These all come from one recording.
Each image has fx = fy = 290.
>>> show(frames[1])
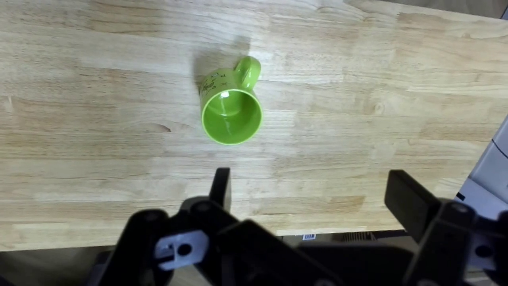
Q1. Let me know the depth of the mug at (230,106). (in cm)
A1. 48.0

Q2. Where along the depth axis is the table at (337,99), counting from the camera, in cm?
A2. 52.6

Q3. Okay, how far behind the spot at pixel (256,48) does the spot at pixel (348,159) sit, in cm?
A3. 15.5

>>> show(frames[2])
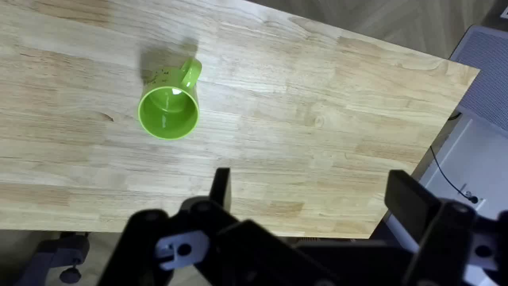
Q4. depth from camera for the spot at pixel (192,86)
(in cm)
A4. 42.3

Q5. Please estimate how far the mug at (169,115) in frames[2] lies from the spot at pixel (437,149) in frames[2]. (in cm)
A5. 181.5

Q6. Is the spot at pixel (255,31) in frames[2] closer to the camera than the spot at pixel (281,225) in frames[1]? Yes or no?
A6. yes

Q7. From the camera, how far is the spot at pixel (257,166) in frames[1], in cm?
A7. 57.3

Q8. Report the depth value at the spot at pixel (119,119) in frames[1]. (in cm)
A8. 46.9

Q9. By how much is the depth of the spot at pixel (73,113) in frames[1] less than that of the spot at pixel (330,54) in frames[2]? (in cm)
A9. 7.2

